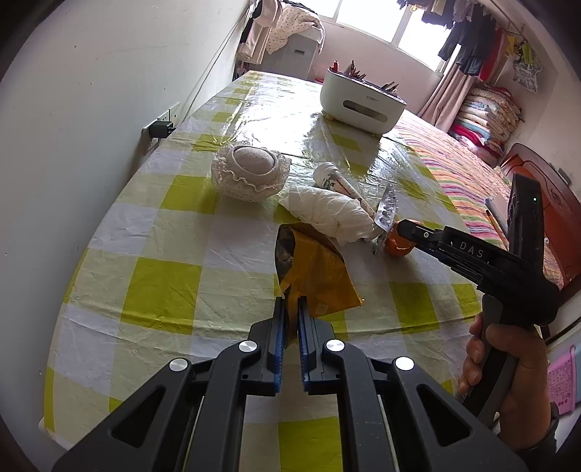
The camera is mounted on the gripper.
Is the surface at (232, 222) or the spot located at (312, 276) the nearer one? the spot located at (312, 276)
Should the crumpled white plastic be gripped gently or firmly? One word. Gently
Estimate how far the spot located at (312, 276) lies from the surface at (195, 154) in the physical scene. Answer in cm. approximately 23.7 cm
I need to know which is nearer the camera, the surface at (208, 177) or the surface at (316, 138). the surface at (208, 177)
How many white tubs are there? Just one.
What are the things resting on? They are on a table with a yellow and white checked cover.
